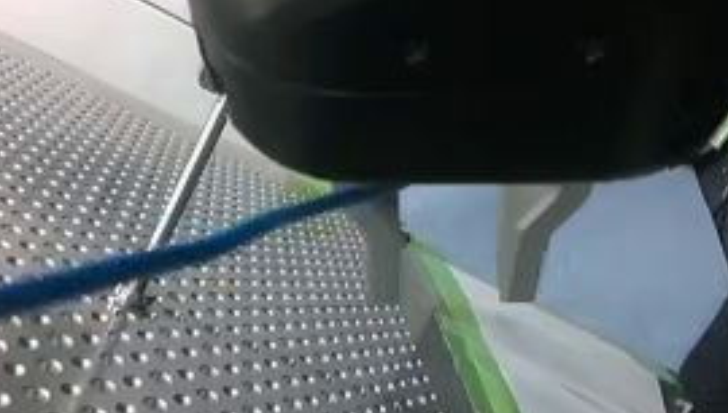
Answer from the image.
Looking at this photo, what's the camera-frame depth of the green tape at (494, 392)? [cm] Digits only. 50.6
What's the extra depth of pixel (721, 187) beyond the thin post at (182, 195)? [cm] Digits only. 85.4
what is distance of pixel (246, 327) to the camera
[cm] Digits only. 41.5
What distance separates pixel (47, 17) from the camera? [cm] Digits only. 114.2
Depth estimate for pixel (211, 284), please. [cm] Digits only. 43.8
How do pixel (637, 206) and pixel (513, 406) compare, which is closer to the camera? pixel (513, 406)
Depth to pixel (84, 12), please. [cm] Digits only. 114.8
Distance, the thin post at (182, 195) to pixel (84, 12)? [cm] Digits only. 87.8
